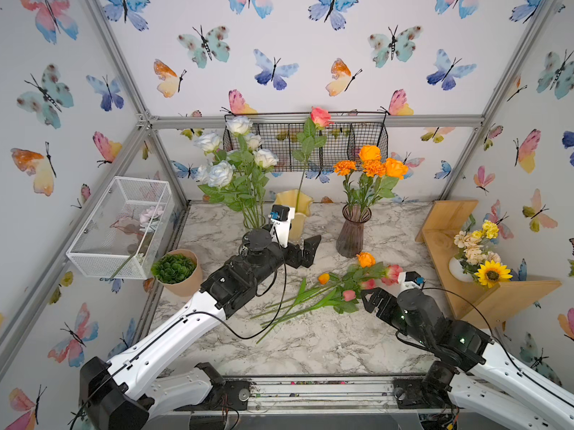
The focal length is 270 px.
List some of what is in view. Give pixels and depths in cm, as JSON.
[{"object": "orange flower front", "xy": [371, 168], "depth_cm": 81.9}, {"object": "pink artificial rose", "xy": [310, 136], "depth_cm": 85.2}, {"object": "small orange marigold flower", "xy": [343, 167], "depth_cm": 84.9}, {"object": "orange artificial flower", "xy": [395, 169], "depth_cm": 81.4}, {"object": "purple ribbed glass vase", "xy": [350, 240], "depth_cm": 99.7}, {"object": "potted green succulent plant", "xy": [179, 271], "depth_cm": 87.7}]
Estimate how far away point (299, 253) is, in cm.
61.1
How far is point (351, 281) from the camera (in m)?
0.94
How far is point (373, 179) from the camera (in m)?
0.87
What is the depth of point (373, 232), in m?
1.14
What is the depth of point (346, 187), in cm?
90.1
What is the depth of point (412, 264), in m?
1.03
